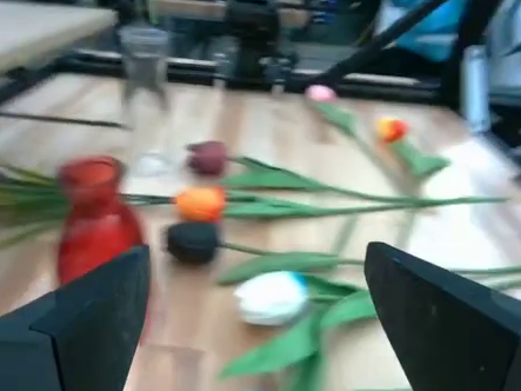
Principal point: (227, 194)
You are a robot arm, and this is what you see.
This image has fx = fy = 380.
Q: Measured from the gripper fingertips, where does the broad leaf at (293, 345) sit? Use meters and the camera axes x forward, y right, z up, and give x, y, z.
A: (0.111, 0.028, -0.069)
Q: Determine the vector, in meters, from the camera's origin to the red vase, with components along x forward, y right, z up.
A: (0.209, -0.068, -0.018)
